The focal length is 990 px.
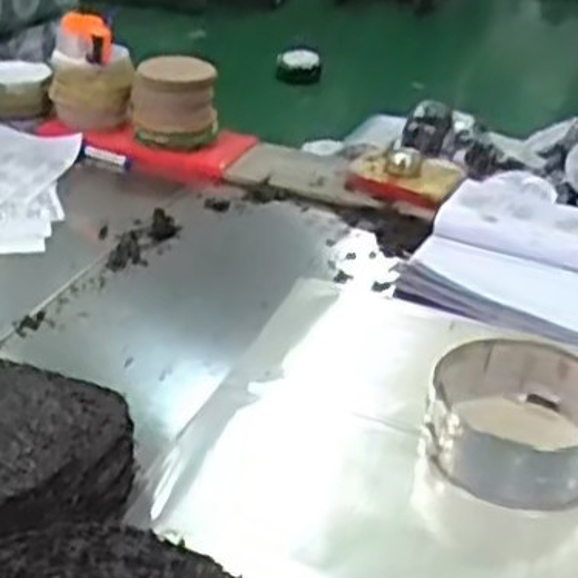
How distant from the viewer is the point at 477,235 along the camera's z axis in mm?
1664

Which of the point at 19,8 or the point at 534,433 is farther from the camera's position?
the point at 19,8

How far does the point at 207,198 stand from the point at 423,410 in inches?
27.70

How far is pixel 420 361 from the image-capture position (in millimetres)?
1307

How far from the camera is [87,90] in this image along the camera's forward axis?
1.81m

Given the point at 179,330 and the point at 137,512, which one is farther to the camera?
the point at 179,330

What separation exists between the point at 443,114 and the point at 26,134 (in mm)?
1118

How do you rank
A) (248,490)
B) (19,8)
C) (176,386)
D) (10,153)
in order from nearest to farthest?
1. (248,490)
2. (176,386)
3. (10,153)
4. (19,8)

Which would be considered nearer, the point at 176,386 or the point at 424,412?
the point at 424,412

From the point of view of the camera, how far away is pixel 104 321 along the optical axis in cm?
143.6

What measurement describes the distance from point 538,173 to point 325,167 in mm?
708

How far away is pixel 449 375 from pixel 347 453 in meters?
0.16

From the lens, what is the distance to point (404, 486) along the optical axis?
3.680 feet

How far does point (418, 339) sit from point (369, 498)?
33.6 centimetres

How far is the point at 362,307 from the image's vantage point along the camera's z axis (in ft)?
4.82

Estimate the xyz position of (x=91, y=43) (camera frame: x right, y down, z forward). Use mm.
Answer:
(-356, -443, 1770)

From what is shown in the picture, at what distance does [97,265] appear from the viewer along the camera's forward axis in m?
1.49

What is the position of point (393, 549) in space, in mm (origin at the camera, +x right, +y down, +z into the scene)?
(106, 264, 1006)

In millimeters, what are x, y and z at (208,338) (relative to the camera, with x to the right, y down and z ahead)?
(-121, 74, 1486)

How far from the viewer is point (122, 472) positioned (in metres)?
1.02

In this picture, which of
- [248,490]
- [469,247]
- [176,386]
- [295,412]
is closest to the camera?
[248,490]

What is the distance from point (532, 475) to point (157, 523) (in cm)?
41.5

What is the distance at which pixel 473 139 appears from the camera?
8.768ft
